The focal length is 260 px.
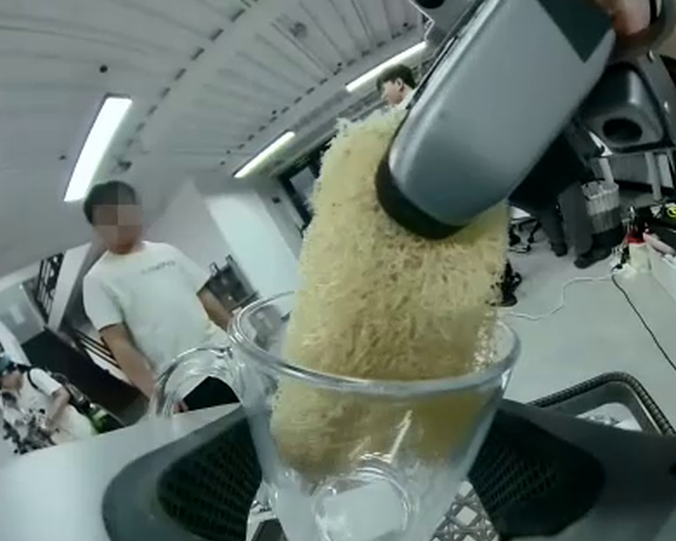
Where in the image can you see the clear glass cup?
(373,465)

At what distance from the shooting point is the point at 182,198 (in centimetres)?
383.3

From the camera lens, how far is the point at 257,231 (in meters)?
4.542

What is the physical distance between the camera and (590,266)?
1.306 meters

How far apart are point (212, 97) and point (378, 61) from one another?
2.257m

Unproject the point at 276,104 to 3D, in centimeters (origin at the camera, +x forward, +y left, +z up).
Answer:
(336.2, 90.8, 233.9)

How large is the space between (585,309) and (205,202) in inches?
177.78

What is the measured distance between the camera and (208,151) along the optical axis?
355.1 cm

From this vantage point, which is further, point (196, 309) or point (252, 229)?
point (252, 229)

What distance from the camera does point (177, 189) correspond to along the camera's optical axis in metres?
3.810

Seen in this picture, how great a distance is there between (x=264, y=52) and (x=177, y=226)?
9.769ft

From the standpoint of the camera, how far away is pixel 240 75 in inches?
93.10

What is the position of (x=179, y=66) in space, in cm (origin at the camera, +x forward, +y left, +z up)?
(177.5, 140.1, 173.9)

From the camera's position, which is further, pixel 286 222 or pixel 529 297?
pixel 286 222

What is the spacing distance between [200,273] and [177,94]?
6.478 feet

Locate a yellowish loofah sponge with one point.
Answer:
(390, 292)

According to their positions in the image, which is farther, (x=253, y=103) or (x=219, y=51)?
(x=253, y=103)

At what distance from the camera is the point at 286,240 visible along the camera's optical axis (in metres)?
5.155

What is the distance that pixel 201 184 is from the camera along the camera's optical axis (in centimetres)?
383.9
